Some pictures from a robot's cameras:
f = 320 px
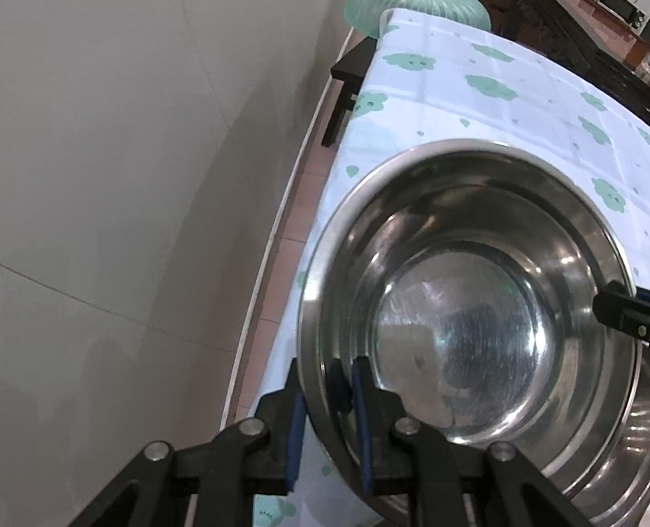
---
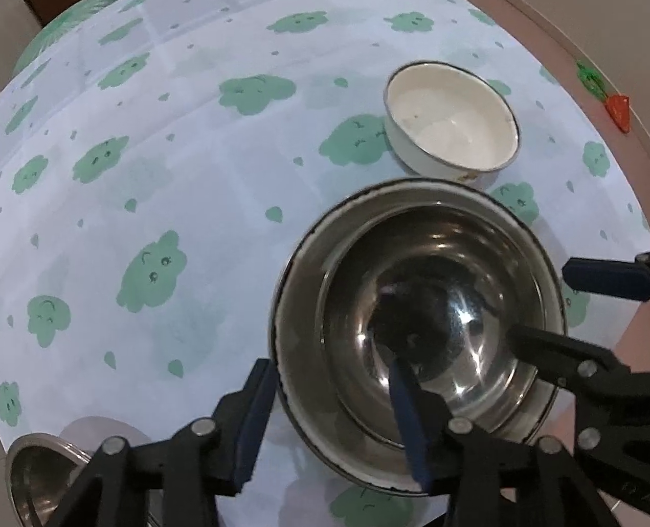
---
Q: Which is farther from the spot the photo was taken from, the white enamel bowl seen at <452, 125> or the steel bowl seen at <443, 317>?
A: the white enamel bowl
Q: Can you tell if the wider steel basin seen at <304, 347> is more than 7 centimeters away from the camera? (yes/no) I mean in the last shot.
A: yes
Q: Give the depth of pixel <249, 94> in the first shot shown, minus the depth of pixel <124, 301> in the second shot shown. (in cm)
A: 38.3 centimeters
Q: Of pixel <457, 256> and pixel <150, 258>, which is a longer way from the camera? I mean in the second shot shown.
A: pixel <150, 258>
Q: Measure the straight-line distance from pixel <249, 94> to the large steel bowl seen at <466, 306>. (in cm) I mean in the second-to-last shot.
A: ~61.5 centimeters
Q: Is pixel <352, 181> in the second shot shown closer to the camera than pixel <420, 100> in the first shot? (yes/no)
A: yes
